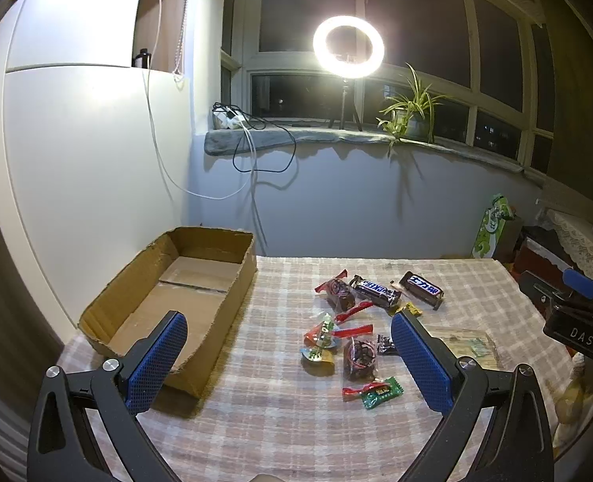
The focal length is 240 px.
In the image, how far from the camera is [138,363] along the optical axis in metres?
0.064

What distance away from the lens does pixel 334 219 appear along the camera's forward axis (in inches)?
32.69

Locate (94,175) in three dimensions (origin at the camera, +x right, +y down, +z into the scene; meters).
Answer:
(-0.343, -0.113, 0.298)

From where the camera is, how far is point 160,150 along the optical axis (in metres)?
0.507

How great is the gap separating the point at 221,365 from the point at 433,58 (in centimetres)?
189.3

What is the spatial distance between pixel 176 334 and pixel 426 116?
33.90 inches

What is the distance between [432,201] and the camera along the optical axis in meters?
0.790

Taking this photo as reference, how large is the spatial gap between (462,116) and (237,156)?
1.609 meters

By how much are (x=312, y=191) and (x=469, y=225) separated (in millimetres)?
678

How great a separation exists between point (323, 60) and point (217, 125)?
470 mm

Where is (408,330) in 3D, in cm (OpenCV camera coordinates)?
(4.8, 3.8, 9.1)

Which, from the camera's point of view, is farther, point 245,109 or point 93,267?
point 245,109

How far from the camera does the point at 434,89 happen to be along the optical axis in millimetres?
1182

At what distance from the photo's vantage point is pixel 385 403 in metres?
0.201

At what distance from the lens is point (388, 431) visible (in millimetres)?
172

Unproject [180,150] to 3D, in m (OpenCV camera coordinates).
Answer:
(-0.337, -0.264, 0.619)

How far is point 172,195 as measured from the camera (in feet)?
1.981

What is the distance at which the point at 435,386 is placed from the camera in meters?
0.063

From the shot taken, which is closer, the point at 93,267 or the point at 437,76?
the point at 93,267

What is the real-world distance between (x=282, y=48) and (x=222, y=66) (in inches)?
16.53

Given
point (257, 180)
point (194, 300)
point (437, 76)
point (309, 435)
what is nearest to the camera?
point (309, 435)

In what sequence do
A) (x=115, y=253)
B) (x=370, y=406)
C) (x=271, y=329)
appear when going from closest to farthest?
(x=370, y=406) < (x=271, y=329) < (x=115, y=253)

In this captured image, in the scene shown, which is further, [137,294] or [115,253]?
[115,253]
